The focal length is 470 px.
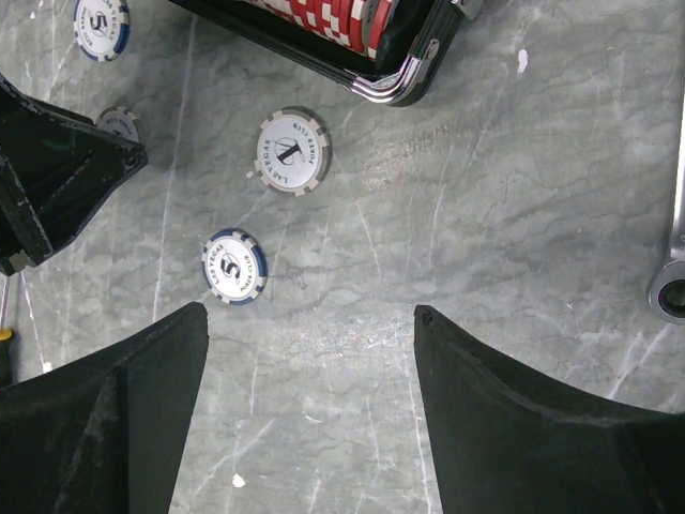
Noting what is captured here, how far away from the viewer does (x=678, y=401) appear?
0.566 ft

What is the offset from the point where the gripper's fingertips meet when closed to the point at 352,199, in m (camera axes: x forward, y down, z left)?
(0.060, -0.044, -0.015)

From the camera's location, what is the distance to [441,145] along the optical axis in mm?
188

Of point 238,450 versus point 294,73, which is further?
point 238,450

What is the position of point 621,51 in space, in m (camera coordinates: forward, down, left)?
(0.158, -0.069, -0.094)

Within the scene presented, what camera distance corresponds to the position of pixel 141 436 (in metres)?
0.095

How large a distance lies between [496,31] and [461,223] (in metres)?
0.073

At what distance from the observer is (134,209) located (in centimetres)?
26.6

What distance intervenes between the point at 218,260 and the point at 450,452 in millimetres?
171

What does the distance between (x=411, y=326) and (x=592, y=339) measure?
2.80 inches

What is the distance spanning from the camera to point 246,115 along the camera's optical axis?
0.223 m

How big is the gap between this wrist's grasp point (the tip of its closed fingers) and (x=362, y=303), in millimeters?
72

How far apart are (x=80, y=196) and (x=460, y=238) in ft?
0.578

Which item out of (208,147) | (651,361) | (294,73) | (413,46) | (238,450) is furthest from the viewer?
(238,450)

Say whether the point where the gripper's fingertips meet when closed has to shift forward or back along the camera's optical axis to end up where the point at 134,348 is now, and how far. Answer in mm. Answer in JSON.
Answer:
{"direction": "back", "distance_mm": 49}

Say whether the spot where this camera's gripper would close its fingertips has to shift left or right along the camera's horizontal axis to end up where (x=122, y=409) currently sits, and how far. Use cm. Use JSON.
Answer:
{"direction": "left", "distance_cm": 3.0}

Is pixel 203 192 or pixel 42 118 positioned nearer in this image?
pixel 42 118

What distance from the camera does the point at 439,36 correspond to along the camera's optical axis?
0.509ft

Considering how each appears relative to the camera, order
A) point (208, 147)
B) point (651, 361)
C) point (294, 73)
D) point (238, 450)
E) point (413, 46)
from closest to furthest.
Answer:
point (413, 46), point (651, 361), point (294, 73), point (208, 147), point (238, 450)

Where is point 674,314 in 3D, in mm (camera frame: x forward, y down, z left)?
(161, 20, -113)

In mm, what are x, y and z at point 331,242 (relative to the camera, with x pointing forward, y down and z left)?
(218, -7, 6)

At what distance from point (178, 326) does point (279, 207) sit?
0.116 meters

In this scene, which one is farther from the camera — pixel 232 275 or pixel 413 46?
pixel 232 275

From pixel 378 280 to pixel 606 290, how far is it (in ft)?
0.294

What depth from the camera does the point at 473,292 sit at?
195mm

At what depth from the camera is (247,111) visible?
8.75 inches

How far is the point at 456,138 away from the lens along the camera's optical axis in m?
0.186
